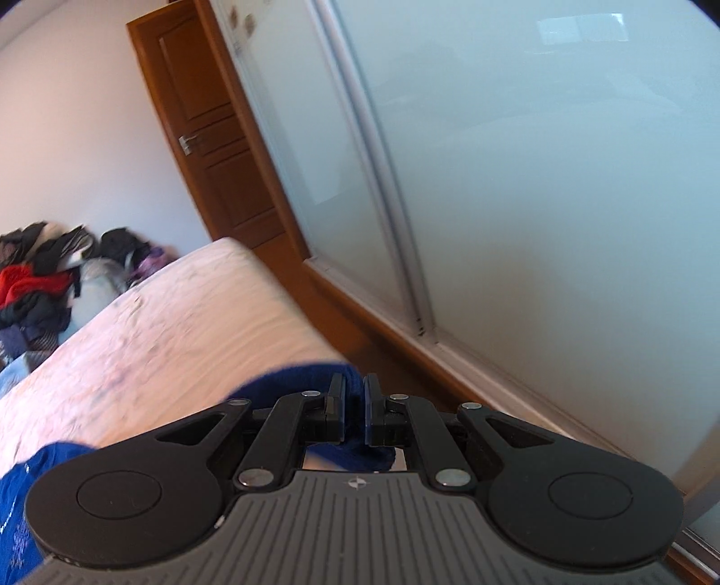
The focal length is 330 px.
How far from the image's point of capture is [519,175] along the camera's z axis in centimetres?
35.7

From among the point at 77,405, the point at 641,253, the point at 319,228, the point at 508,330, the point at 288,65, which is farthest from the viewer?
the point at 319,228

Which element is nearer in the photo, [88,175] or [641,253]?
[641,253]

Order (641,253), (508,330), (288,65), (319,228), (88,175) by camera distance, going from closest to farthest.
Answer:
1. (641,253)
2. (508,330)
3. (288,65)
4. (319,228)
5. (88,175)

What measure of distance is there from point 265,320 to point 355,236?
57.7cm

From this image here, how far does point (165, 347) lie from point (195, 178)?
2091 millimetres

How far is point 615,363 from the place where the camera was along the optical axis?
1.128ft

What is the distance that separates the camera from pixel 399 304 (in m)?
0.833

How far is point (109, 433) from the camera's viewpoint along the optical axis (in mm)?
259

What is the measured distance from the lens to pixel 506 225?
0.420 m

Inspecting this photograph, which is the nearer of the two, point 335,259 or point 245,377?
point 245,377

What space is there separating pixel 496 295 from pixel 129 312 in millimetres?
650

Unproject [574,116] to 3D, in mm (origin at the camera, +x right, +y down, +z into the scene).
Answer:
(224, -188, 250)

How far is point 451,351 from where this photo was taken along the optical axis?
2.380 feet

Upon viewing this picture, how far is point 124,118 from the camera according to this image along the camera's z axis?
64.66 inches

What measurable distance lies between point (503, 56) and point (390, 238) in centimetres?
44.7

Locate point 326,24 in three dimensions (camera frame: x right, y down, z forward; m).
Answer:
(-0.053, -0.504, 0.456)

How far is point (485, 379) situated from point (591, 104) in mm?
536

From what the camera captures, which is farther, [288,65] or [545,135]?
[288,65]

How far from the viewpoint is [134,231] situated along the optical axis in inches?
76.63

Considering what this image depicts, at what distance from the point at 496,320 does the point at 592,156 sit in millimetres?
338

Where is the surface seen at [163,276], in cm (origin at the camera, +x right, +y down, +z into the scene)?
(-40.1, -5.1, 61.8)

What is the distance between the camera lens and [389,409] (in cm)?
9.9
